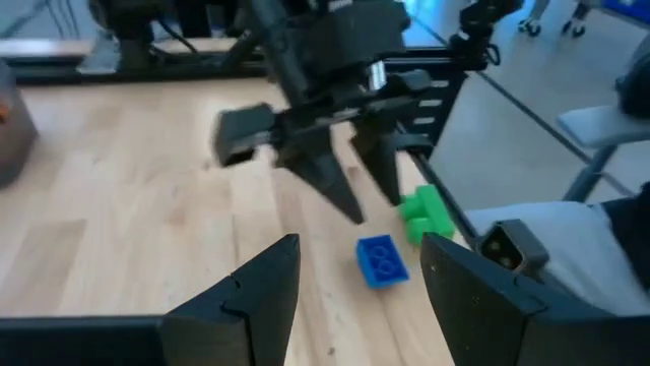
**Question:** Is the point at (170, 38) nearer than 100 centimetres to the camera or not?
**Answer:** yes

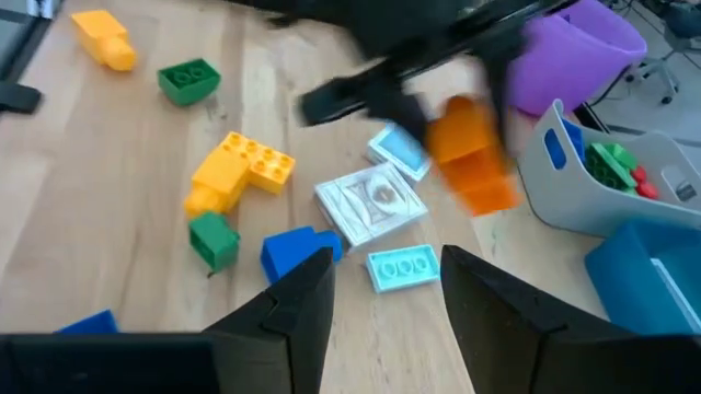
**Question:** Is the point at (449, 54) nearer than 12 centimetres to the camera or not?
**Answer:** no

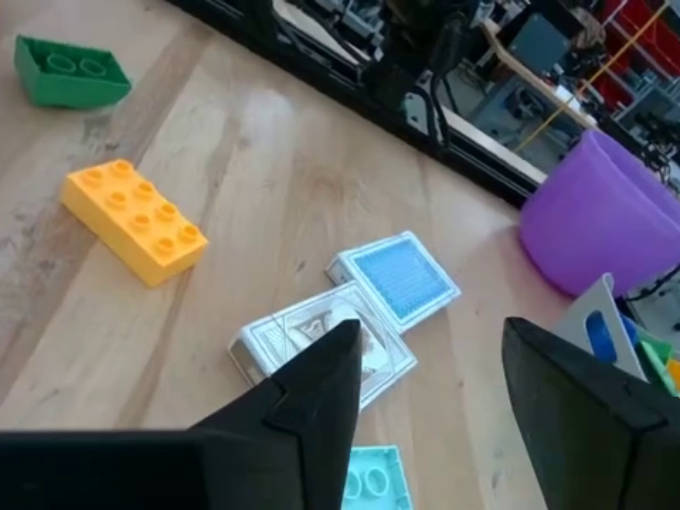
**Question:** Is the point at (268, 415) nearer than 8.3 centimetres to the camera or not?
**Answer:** yes

